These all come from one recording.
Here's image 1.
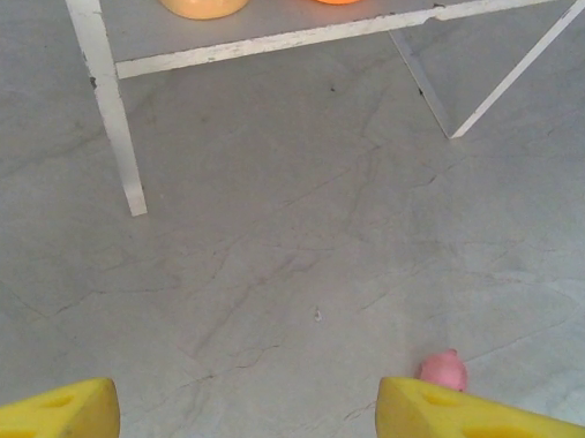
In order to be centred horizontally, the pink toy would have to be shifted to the left.
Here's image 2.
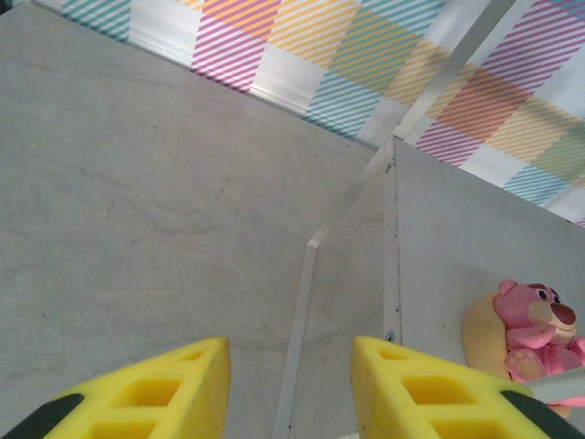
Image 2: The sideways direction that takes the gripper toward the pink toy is right.
